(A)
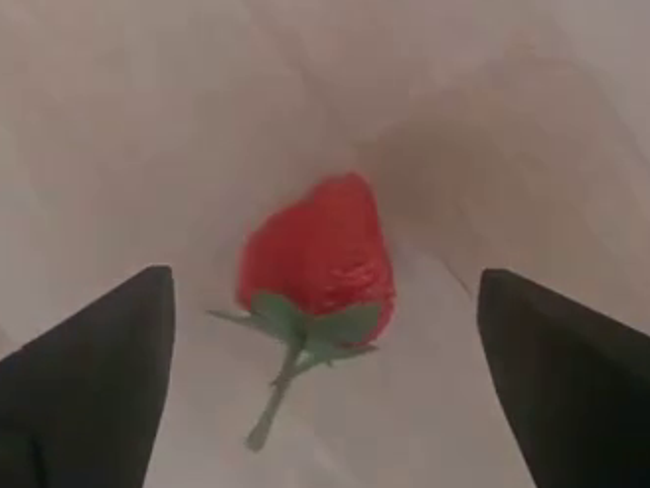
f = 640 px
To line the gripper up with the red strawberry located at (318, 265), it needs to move 0.4 centimetres left.
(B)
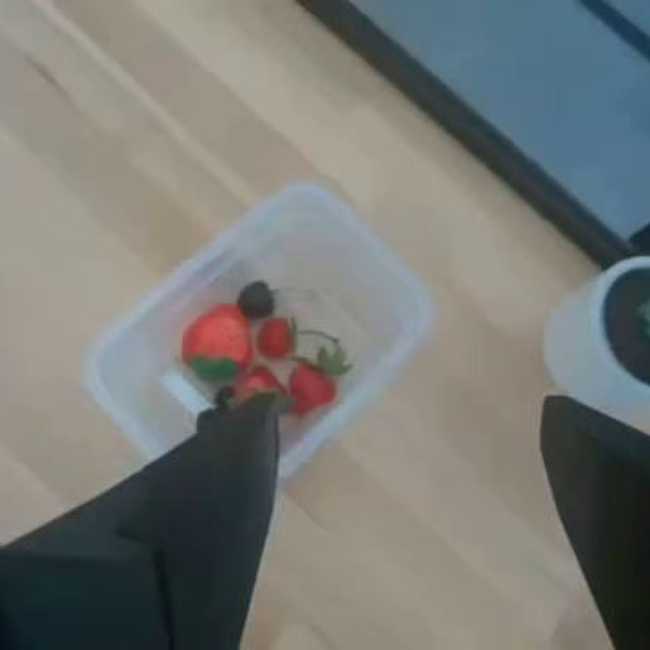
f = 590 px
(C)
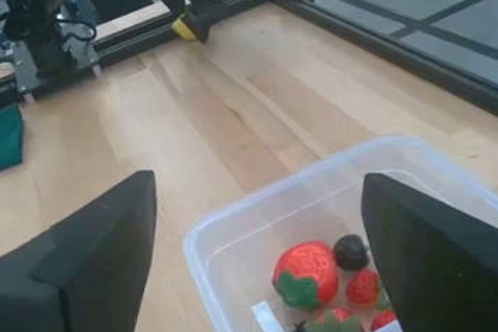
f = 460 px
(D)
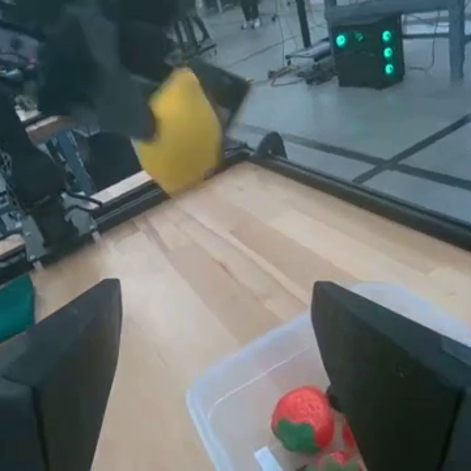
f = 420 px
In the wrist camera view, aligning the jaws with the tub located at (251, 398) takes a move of 4.1 centimetres right and 16.8 centimetres down.
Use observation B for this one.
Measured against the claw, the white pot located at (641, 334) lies right.
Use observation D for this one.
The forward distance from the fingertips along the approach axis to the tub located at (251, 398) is 15.5 centimetres.
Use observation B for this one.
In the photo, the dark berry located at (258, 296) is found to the left of the gripper.
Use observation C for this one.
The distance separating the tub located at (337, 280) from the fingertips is 22.5 centimetres.
